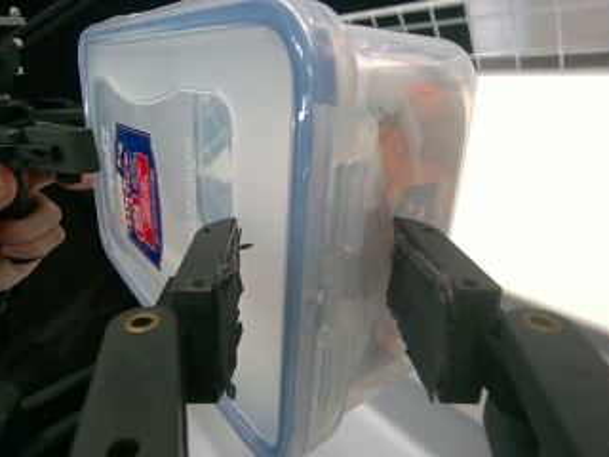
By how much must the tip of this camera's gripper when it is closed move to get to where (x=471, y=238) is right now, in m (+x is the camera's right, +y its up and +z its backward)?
(0.168, -0.004, -0.322)

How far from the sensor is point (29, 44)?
3.043 feet

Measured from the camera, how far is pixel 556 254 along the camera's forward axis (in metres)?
0.39

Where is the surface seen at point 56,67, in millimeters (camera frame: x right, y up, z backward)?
(-631, 409, -1007)

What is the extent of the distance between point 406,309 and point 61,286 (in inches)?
51.34

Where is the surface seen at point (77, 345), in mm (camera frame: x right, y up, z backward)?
(-691, -356, -1212)

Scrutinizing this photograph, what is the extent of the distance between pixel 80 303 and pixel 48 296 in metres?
0.09

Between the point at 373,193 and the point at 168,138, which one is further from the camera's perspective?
the point at 168,138

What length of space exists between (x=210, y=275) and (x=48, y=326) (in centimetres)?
132.7

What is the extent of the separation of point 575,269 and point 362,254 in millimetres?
351

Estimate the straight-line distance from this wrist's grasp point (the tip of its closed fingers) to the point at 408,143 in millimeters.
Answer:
37

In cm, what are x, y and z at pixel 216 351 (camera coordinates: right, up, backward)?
(-1.5, -2.1, -7.1)

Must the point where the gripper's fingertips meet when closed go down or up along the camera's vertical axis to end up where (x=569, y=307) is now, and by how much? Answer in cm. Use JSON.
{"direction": "down", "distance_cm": 5.7}

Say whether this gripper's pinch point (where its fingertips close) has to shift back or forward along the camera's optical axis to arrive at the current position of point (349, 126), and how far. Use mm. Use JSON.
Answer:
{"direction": "back", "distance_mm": 30}

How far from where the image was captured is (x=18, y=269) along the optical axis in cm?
29.9

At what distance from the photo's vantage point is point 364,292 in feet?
0.33

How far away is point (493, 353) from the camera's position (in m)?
0.07

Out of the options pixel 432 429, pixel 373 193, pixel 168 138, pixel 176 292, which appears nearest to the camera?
pixel 176 292

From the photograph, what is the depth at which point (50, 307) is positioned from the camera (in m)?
1.15

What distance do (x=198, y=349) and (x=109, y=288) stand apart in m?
1.34

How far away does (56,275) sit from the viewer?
3.761ft

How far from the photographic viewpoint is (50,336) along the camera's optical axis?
1.16 metres

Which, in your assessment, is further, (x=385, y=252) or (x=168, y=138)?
(x=168, y=138)

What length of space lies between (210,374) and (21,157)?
213 mm

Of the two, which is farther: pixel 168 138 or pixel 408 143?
pixel 168 138

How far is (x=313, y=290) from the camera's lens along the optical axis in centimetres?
9.0

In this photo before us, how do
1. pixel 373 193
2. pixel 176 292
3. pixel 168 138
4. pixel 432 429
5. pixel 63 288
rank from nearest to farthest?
pixel 176 292 → pixel 373 193 → pixel 168 138 → pixel 432 429 → pixel 63 288
